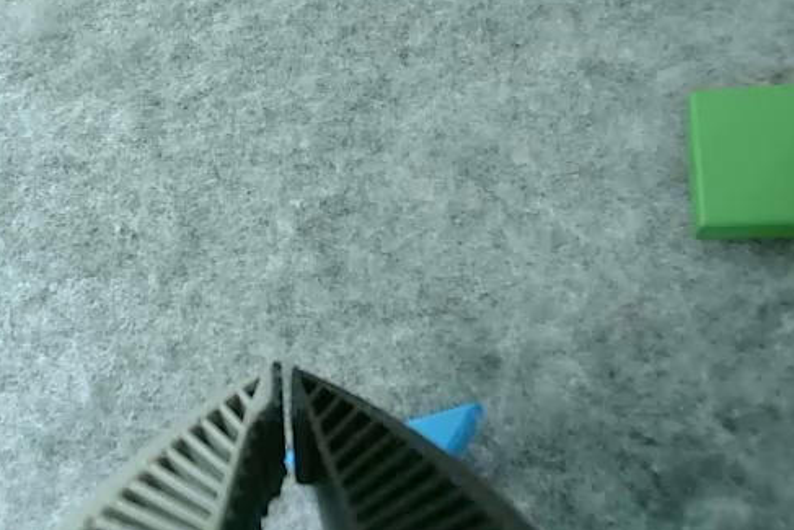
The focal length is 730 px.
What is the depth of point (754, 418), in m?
0.154
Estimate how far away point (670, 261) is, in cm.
16.9
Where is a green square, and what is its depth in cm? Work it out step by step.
Pixel: (781, 178)
Opposite edges: (782, 86), (785, 237)
Size in the image = √((785 − 782)² + (237 − 86)²) = 151 px
Actual size ≈ 3.4 cm
Depth = focal length × actual size / size in the image = 730 × 3.4 / 151 = 16.4 cm
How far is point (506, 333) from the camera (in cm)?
17.4
